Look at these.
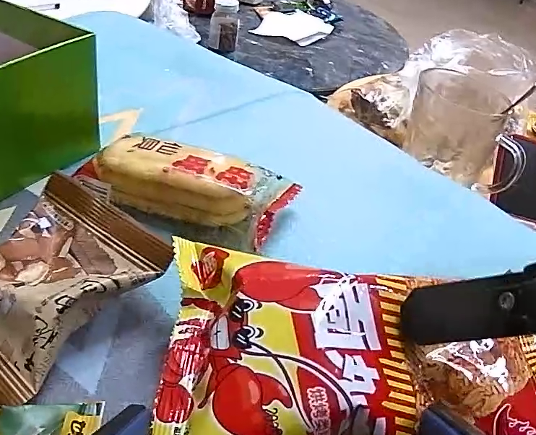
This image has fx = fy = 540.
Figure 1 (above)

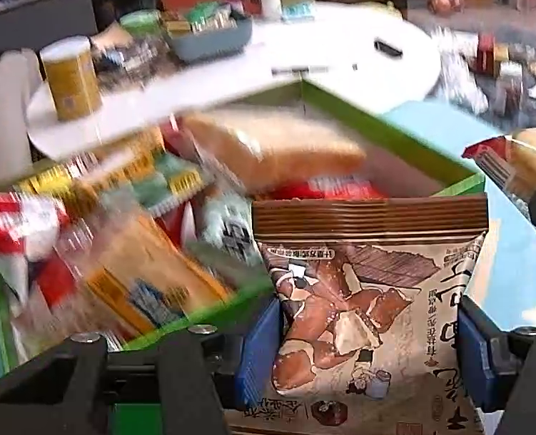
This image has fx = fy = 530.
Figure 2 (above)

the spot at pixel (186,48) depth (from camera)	0.956 meters
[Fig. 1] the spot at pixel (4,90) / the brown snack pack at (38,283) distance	0.097 meters
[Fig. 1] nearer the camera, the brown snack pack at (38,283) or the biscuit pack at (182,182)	the brown snack pack
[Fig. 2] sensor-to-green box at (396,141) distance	0.361 meters
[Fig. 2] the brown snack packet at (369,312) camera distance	0.137 meters
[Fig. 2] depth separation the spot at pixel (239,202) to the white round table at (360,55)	0.616 meters
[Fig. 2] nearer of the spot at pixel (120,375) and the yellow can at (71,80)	the spot at pixel (120,375)
